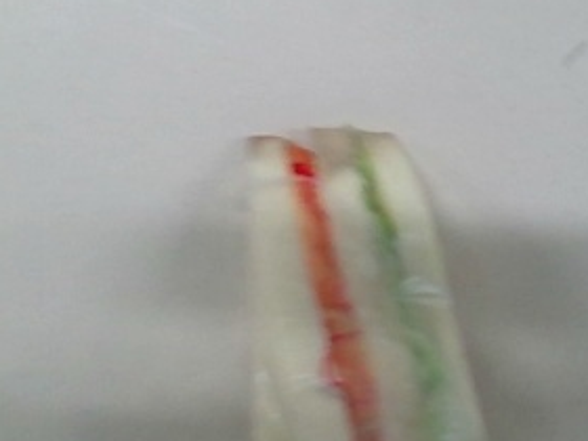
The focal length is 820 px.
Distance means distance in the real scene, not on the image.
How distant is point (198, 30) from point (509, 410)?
0.517 ft

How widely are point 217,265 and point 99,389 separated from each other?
57 millimetres

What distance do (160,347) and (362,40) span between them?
116mm

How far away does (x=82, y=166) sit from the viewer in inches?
10.08

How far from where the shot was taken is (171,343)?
265mm

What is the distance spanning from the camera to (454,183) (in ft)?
0.834

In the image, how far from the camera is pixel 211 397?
268 millimetres

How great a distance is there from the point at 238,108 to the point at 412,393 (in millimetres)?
103

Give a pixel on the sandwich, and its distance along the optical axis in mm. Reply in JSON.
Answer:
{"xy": [364, 414], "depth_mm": 203}

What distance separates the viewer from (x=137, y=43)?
249mm

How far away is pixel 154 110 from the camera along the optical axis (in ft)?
0.829

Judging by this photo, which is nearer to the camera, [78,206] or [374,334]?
[374,334]

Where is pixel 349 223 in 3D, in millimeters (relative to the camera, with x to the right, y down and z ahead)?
(16, 1, 225)

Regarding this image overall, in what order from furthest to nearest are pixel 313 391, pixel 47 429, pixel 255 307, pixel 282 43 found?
pixel 47 429 → pixel 282 43 → pixel 255 307 → pixel 313 391

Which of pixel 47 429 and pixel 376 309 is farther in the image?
pixel 47 429

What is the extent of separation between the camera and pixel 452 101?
25.0 cm

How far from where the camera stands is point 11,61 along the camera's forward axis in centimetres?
25.1

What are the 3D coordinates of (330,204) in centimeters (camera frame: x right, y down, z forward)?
(1.1, -0.4, 22.7)
